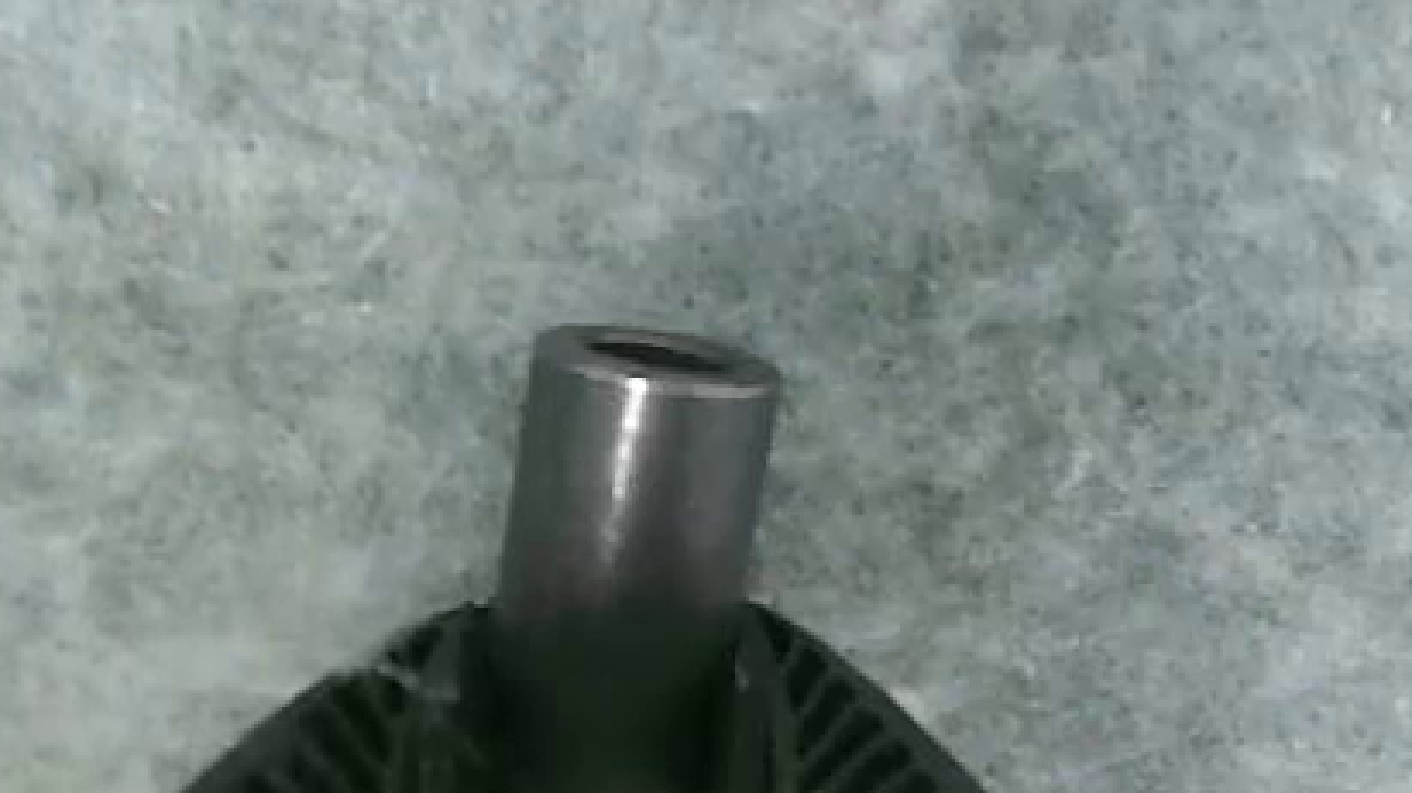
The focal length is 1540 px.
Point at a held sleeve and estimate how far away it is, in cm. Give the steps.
Position in the image: (633, 509)
Edge pixels: (498, 563), (746, 600)
Size in pixels = √((746 - 498)² + (600 - 563)²) = 251 px
Physical size ≈ 2.0 cm
Distance from the camera = focal length · physical size / size in pixels = 1540 · 2.0 / 251 = 12.3 cm
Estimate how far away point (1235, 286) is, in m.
0.148
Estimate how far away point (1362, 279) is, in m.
0.150
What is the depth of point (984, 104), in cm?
14.4
